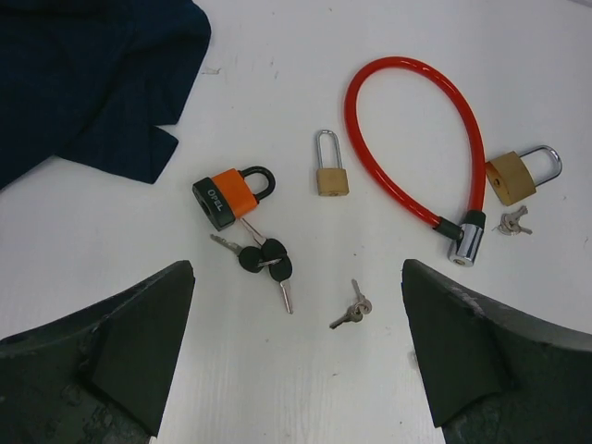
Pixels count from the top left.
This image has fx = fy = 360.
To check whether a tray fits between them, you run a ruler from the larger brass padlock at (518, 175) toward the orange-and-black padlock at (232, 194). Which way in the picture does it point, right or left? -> left
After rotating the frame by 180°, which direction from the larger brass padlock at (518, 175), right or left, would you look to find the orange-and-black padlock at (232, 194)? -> right
